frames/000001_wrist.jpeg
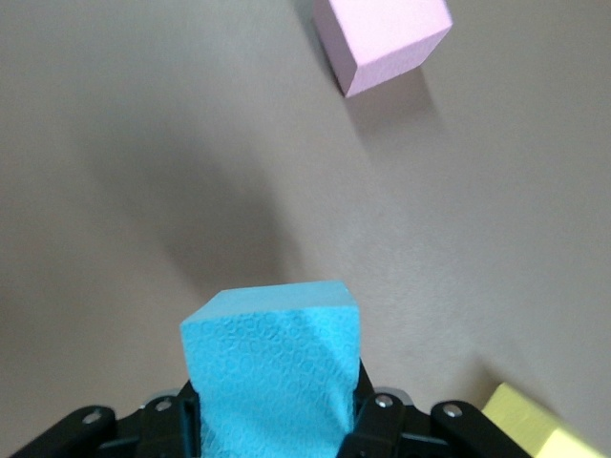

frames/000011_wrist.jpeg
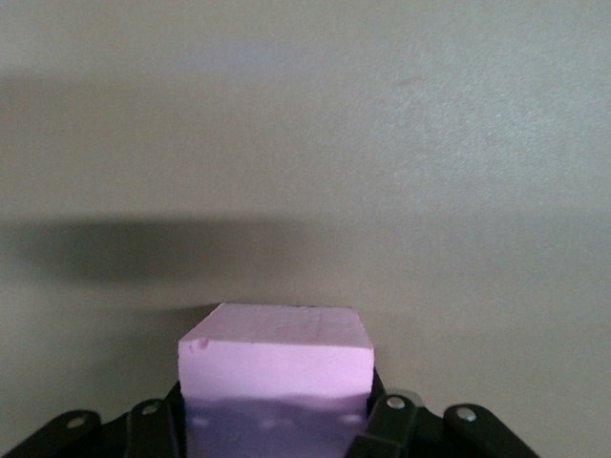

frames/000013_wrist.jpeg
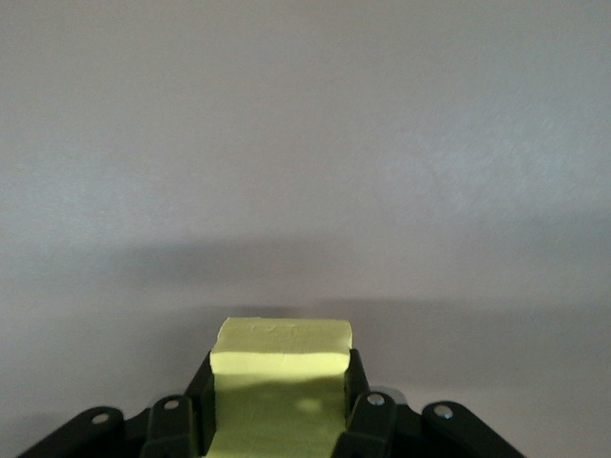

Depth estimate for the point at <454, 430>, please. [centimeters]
about 9.8 centimetres

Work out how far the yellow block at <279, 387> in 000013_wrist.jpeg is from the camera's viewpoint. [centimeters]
about 13.7 centimetres

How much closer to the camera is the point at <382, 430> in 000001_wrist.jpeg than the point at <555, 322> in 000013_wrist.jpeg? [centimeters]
14.8 centimetres

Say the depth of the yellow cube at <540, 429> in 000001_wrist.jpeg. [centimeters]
about 22.4 centimetres

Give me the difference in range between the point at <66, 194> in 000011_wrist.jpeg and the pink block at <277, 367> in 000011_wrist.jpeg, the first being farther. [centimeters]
about 5.4 centimetres

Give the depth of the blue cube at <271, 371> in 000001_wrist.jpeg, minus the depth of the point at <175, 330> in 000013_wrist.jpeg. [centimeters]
-15.0 centimetres

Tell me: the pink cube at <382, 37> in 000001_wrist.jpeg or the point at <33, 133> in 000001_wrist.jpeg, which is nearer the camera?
the pink cube at <382, 37> in 000001_wrist.jpeg

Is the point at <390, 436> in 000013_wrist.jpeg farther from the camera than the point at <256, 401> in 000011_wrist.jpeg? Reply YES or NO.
NO

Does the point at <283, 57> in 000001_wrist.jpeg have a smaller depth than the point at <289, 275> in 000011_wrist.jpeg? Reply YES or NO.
NO

